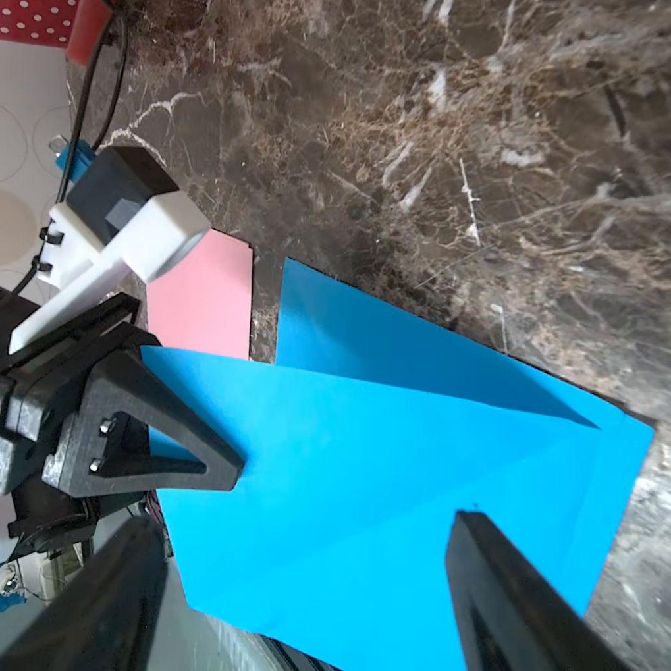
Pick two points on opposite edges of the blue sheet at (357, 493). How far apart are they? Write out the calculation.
True span ≈ 15.5 cm
Edge pixels: (290, 644), (433, 326)
Span in pixels = √((433 − 290)² + (644 − 326)²) = 349 px
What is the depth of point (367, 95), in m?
0.219
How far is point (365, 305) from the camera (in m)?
0.235
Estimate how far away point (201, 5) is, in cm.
31.8
